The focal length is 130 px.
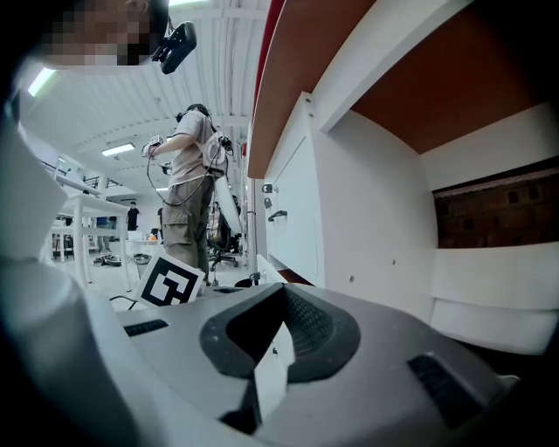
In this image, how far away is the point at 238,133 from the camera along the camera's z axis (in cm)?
271.6

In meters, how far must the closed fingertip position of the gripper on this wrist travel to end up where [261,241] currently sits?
0.879

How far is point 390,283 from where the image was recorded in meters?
0.161

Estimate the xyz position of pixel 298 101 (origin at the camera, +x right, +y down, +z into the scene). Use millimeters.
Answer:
(26, -188, 168)

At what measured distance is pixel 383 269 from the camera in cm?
15.7

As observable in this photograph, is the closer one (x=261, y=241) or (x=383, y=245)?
(x=383, y=245)

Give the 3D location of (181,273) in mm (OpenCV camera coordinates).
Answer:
(-114, 61, 123)

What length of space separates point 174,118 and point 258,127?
329.6cm

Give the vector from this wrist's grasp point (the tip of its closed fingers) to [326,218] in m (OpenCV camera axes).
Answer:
(0.054, -0.055, 0.030)

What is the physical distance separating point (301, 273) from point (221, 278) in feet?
5.341

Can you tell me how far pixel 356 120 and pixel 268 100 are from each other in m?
0.152

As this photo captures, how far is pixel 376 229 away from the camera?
0.519ft

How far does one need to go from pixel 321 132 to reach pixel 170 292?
26.2 cm

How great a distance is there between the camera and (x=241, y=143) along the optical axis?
278.8cm

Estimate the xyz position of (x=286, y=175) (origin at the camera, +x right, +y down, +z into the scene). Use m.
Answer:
(0.008, -0.085, 0.240)

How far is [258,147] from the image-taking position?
0.988 ft

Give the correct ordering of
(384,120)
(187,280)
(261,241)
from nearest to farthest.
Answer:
(187,280) < (384,120) < (261,241)

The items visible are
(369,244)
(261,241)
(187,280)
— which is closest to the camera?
(187,280)

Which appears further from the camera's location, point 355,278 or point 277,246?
point 277,246

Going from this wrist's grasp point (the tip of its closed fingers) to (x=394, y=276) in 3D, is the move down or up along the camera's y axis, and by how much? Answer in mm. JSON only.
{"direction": "down", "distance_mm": 36}

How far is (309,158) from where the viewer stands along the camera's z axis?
0.153 m

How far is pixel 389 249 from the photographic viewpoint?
16.4 cm

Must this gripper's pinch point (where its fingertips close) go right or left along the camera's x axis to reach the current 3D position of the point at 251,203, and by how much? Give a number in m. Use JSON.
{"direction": "left", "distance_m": 0.218}

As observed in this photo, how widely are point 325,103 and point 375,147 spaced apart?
0.384 feet

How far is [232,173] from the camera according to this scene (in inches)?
180.31

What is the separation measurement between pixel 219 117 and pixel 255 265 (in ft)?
9.380

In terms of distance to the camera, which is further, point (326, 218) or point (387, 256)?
point (387, 256)
